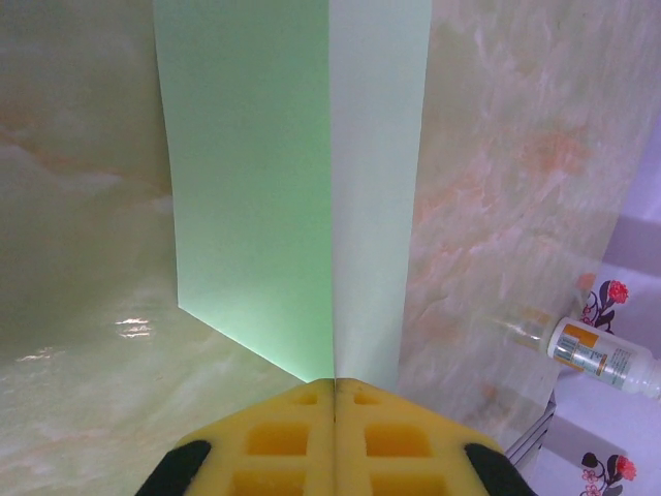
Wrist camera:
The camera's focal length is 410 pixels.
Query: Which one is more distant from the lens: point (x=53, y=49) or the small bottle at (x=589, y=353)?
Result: The small bottle at (x=589, y=353).
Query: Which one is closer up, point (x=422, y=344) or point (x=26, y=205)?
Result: Point (x=26, y=205).
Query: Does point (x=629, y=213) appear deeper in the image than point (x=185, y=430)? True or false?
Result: True.
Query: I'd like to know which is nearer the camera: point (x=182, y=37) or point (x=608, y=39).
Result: Point (x=182, y=37).
